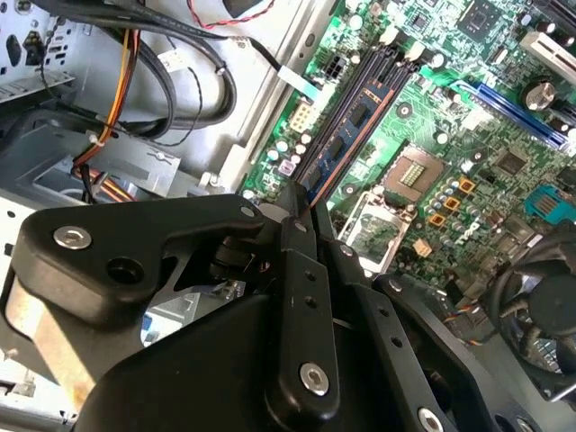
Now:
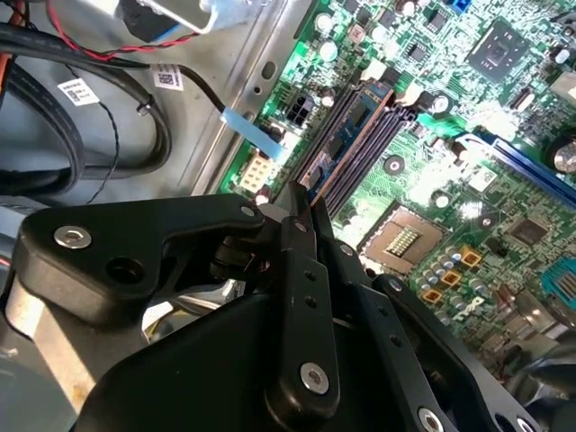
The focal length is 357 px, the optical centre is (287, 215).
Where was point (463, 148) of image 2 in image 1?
[456, 93]
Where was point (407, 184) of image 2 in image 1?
[414, 126]
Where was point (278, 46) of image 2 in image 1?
[317, 21]
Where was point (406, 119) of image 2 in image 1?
[412, 70]
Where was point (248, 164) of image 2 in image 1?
[295, 112]
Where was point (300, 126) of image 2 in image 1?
[334, 80]
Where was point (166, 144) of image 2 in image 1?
[232, 99]
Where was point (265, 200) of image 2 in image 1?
[309, 138]
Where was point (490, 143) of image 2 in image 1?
[477, 88]
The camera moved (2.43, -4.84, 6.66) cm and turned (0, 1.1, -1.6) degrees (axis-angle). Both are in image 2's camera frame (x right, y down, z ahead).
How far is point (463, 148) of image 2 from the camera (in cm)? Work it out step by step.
Same point in image 1: (456, 93)
Lens distortion: small
Without the rotation = (456, 93) rotated by (0, -1.1, 1.6) degrees = (451, 99)
Disparity in y = 99 - 148 = -49 px
Pixels from centre = 99 - 215 = -116 px
Depth = (focal length * move down - pixels from centre * move ahead) / disparity = (357 * (-4.84) - (-116) * 6.66) / (-49) = (-1727.88 - (-772.56)) / (-49) = -955.32 / (-49) = 19.5 cm
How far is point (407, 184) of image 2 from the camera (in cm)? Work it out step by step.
Same point in image 1: (414, 126)
Lens distortion: small
Without the rotation = (414, 126) rotated by (0, -1.1, 1.6) degrees = (409, 130)
Disparity in y = 130 - 184 = -54 px
Pixels from centre = 130 - 215 = -85 px
Depth = (focal length * move down - pixels from centre * move ahead) / disparity = (357 * (-4.84) - (-85) * 6.66) / (-54) = (-1727.88 - (-566.1)) / (-54) = -1161.78 / (-54) = 21.5 cm
